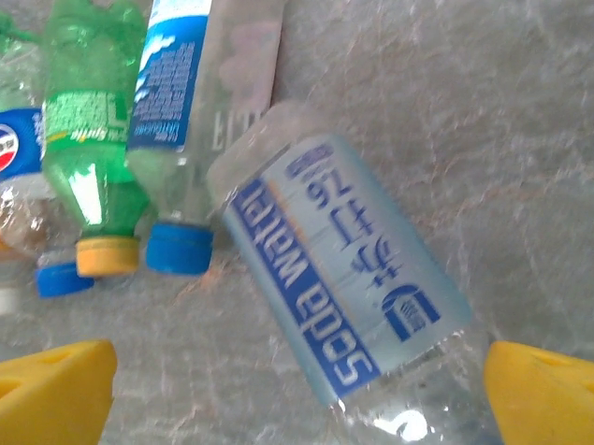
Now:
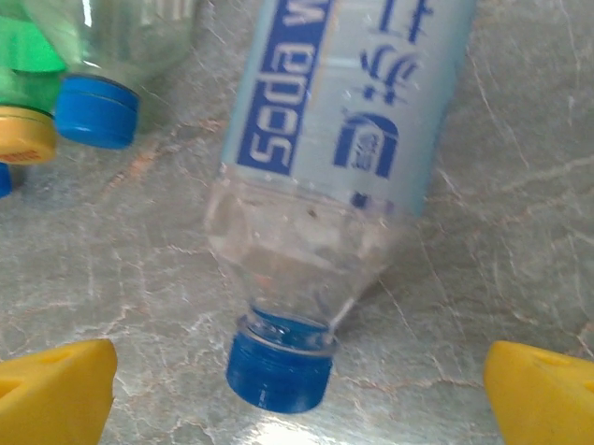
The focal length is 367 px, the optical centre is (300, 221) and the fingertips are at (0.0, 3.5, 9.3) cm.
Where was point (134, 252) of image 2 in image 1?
[203, 358]
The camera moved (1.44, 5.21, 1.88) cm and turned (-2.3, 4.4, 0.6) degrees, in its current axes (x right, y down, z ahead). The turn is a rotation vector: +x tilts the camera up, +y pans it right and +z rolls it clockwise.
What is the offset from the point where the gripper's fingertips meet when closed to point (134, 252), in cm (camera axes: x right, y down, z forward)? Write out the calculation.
Same point in image 1: (203, 358)
Lens distortion: small
Corrected for the turn = (203, 358) rotated by (2.3, -4.4, -0.6) degrees = (175, 346)
Parallax in y = 346 − 252 = 94 px
Pixels from centre = 346 − 221 = 125 px
Depth = (focal length × move down − pixels from centre × move ahead) ÷ parallax = (367 × 5.21 − 125 × 1.88) ÷ 94 = (1912.07 − 235) ÷ 94 = 1677.07 ÷ 94 = 17.8 cm
Right of the camera = (x − centre x) × depth ÷ focal length = (134 − 300) × 17.8 ÷ 367 = -8.1 cm
Down from the camera = (y − centre y) × depth ÷ focal length = (252 − 221) × 17.8 ÷ 367 = 1.5 cm
Offset = (right, down, depth) − fingertips = (-8.1, 1.5, 17.8) − (0.0, 3.5, 9.3) = (-8.1, -2.0, 8.5) cm
Between the fingers? no
